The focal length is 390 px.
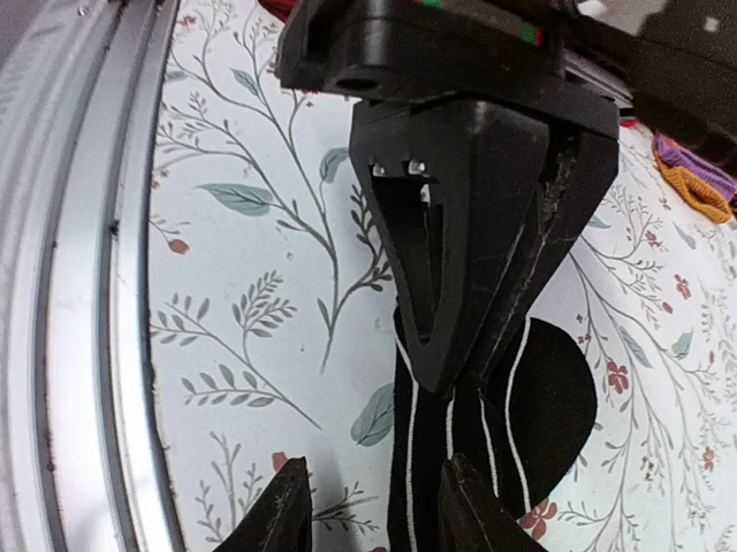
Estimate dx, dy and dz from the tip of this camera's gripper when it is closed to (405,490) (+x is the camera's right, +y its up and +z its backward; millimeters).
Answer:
(10, -16, -17)

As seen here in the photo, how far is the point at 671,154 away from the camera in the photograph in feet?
0.731

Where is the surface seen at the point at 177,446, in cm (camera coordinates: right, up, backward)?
(-6.1, -5.5, -10.6)

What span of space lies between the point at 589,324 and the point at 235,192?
0.166 m

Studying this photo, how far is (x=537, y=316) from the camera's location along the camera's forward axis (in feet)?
0.509

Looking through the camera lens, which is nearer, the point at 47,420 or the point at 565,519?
the point at 47,420

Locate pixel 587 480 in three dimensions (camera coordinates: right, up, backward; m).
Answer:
(0.088, -0.083, -0.126)

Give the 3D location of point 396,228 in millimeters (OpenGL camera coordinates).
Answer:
(8, 13, -114)

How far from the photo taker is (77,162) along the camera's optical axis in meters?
0.143

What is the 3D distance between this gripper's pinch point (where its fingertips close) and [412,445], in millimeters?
26

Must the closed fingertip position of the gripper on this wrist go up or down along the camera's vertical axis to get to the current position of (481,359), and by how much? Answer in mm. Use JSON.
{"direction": "up", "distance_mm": 28}

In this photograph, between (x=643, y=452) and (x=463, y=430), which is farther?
(x=643, y=452)

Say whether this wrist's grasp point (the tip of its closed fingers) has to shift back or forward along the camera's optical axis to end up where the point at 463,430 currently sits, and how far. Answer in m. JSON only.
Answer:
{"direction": "forward", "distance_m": 0.017}

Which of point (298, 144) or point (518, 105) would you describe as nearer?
point (518, 105)

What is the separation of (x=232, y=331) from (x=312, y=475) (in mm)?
55

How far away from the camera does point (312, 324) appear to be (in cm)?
13.5

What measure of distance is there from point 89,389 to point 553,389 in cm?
16.5

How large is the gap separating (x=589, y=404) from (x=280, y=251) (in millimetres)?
139

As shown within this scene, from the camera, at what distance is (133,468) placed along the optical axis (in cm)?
9.9

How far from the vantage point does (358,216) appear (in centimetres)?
15.9

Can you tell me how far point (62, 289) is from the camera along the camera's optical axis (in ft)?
0.387

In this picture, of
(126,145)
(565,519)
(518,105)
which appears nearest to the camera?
(518,105)

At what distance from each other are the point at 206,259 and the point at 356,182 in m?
0.071

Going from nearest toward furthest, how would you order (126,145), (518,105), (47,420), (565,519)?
(518,105), (47,420), (565,519), (126,145)

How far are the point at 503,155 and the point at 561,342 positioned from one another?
10.8cm

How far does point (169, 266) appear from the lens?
0.133m

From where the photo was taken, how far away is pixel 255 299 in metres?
0.134
